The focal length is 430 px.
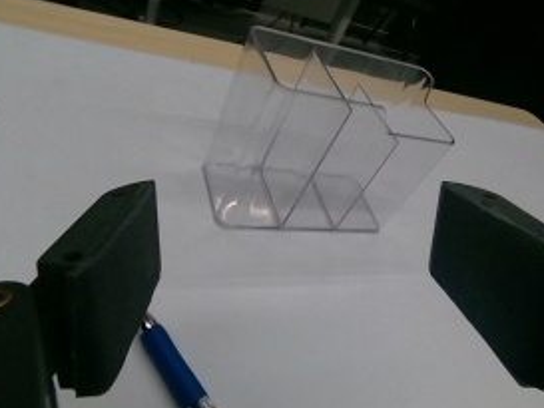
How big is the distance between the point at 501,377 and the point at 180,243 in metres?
0.211

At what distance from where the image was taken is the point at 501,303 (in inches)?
3.42

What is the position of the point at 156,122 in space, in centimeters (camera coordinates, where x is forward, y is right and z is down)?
(31.1, -8.3, -5.9)

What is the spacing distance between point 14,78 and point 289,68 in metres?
0.186

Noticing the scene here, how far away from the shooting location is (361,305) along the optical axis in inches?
10.32

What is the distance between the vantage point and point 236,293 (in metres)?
0.236

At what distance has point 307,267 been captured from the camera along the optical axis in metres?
0.267

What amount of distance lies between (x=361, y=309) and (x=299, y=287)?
0.041m

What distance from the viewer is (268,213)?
0.268m

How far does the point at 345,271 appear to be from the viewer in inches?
10.89

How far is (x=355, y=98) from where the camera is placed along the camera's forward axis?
283 mm

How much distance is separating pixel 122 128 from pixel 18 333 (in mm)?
253

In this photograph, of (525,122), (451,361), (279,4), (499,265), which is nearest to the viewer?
(499,265)

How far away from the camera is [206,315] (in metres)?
0.220

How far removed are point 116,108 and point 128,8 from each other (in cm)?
161.6

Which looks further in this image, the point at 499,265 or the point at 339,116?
the point at 339,116

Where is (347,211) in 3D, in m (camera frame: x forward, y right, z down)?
(0.284, 0.050, 0.005)

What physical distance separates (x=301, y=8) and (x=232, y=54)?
139.8cm

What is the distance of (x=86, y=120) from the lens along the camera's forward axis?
286 millimetres

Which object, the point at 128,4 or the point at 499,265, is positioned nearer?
the point at 499,265

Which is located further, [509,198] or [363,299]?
[509,198]

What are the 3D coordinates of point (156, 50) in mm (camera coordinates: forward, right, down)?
(409, -109, -145)

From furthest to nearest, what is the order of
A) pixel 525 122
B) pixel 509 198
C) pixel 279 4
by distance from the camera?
pixel 279 4 → pixel 525 122 → pixel 509 198
